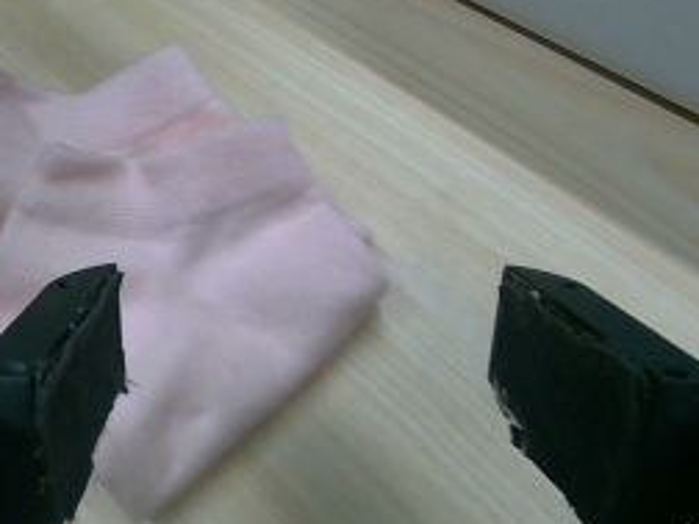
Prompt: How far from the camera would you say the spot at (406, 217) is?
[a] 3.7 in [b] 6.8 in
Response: b

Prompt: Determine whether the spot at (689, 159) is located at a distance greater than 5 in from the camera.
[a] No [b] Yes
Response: b

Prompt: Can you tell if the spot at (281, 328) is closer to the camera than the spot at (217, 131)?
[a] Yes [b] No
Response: a

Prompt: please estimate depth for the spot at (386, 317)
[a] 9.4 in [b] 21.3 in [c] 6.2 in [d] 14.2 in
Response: c

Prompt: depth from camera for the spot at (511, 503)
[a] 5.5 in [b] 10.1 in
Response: a

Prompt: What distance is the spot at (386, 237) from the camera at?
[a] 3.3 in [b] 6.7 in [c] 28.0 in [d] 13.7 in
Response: b

